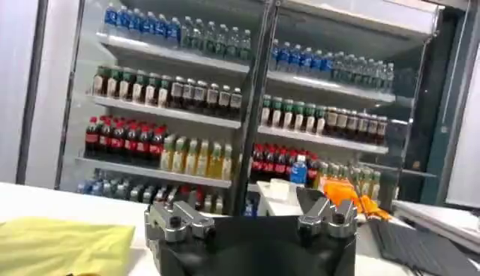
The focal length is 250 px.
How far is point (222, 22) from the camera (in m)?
1.509
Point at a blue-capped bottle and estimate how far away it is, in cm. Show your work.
Location: (283, 52)
Endpoints: (282, 70), (285, 42)
Size in the image = sqrt((285 - 282)**2 + (70 - 42)**2) = 28 px
Real size ~ 17.3 cm
Distance = focal length * real size / size in the image = 250 * 17.3 / 28 = 154.5 cm
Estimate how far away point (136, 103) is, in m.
1.413
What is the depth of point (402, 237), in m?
0.786
